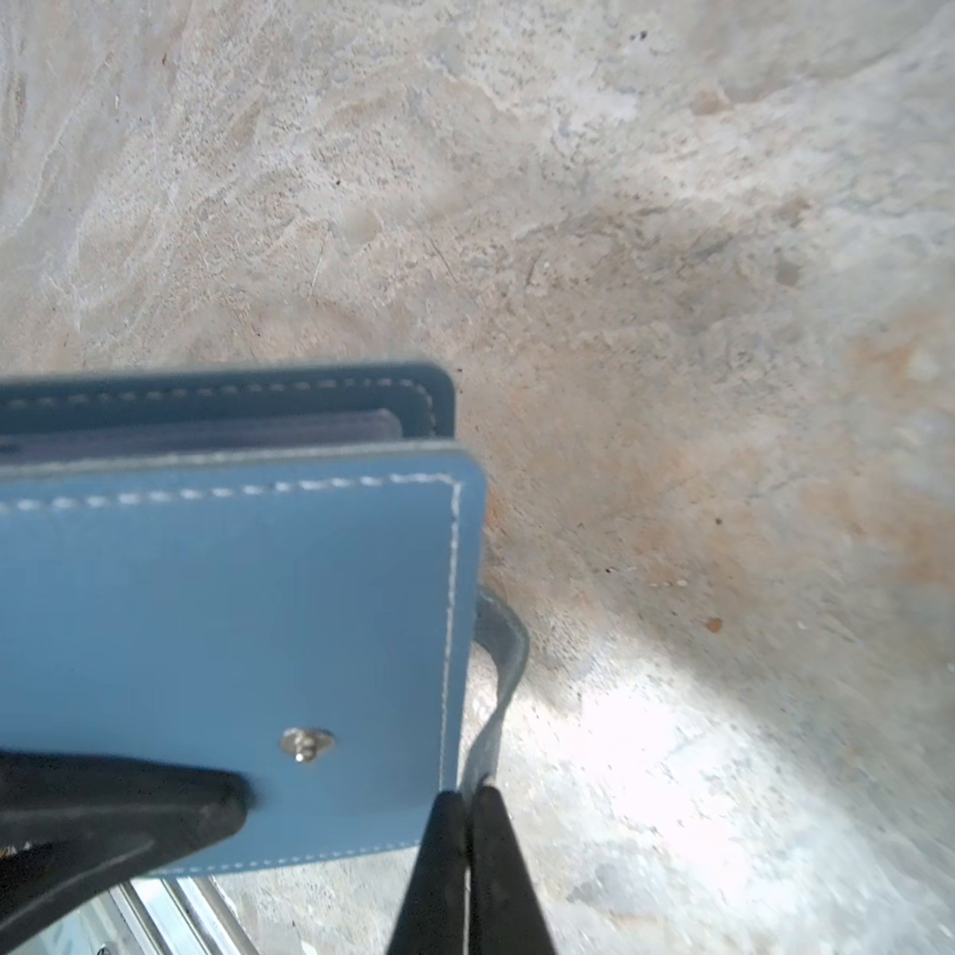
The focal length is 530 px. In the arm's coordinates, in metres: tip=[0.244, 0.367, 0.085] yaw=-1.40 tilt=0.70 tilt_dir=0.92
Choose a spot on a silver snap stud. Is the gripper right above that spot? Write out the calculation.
Silver snap stud: pixel (308, 745)
Where the gripper would land: (571, 704)
Gap right in the image: about -0.017 m
Gap up in the image: about 0.015 m (measured parallel to the ground, though from here the point appears below the landing spot)
Image right, in the arm's axes = (cos(yaw), sin(yaw)) = (cos(-1.40), sin(-1.40)) = (0.170, -0.985)
Image up, in the arm's axes = (-sin(yaw), cos(yaw)) = (0.985, 0.170)
Move = gap right * image right + gap up * image up = -0.017 * (0.170, -0.985) + 0.015 * (0.985, 0.170) = (0.012, 0.019) m
Goal = tip + move = (0.244, 0.367) + (0.012, 0.019) = (0.256, 0.386) m
Distance to move = sqrt(0.012^2 + 0.019^2) = 0.022 m
Lined up (within 0.02 m)? 0.022 >= 0.02, so no
